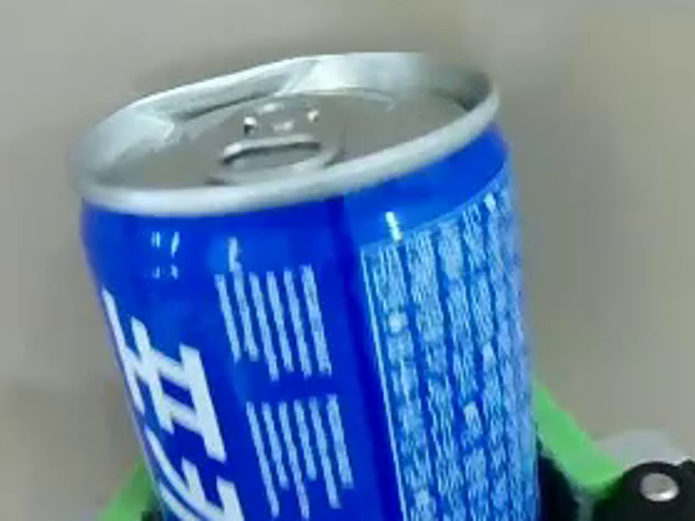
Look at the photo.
Q: Work out how far point 78,512 is from the blue can at 317,407. Answer in inches. Number only.
A: 3.4
Q: Of point 586,410 and the blue can at 317,407, which sits deeper in the scene?
A: point 586,410
Q: If I'm looking through this camera, how far away is point 252,355 in inches? Number only.
A: 3.8
Q: Would you say point 462,148 or point 78,512 is farther from the camera?
A: point 78,512
Q: Is the separation between point 335,3 and the camera under 7 inches? Yes or no?
A: yes
Q: Verify: point 546,51 has smaller depth from the camera than point 673,494. Yes or no?
A: no
Q: Estimate the real-world distance between point 586,410 and point 462,148. Answer in inches. Number only.
A: 3.1
